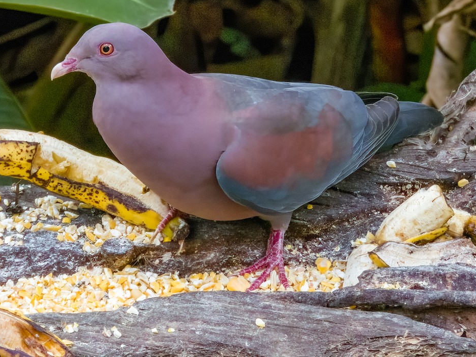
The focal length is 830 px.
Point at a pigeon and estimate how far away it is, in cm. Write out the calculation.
Position in the image: (232, 133)
Edge pixels: (51, 77), (437, 124)
Size in the image = sqrt((437 - 51)^2 + (124 - 77)^2) = 389 px
Physical size ≈ 26.9 cm
Depth = focal length * physical size / size in the image = 830 * 26.9 / 389 = 57.4 cm
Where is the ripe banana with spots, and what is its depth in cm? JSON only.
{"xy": [70, 175], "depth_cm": 61.7}
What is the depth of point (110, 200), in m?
0.622
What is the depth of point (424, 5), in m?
0.873
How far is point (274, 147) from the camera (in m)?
0.581
